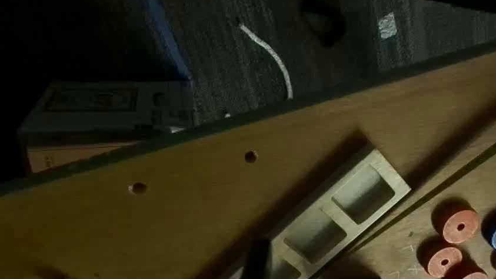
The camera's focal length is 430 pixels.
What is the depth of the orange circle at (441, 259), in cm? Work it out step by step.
Real size ≈ 3.5 cm
Edge pixels: (427, 272), (456, 247)
Size in the image = √((456 - 427)² + (272 - 247)²) = 38 px
Distance from the camera = focal length · real size / size in the image = 430 · 3.5 / 38 = 39.6 cm
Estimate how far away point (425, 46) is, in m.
1.268
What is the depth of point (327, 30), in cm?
117.8
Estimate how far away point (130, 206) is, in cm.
30.9
